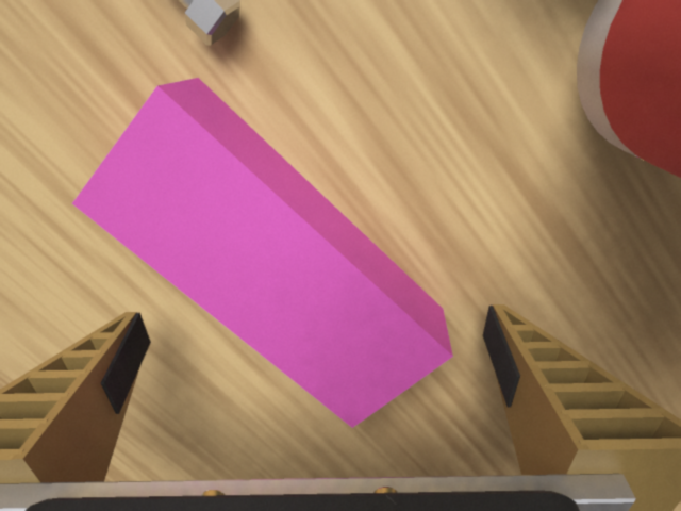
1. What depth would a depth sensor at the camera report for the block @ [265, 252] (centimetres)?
I'd estimate 12.5 cm.
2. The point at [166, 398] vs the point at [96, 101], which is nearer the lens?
The point at [96, 101] is nearer.
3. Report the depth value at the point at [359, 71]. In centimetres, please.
12.9 cm, roughly.
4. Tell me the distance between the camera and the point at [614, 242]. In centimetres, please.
About 14.3 cm.
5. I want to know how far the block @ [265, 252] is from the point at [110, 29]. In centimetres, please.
7.6 cm
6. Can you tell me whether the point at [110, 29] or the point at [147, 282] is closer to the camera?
The nearer one is the point at [110, 29].
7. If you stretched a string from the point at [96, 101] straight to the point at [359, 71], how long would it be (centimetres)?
Around 7.8 cm.
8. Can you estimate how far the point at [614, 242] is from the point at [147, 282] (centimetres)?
~15.3 cm
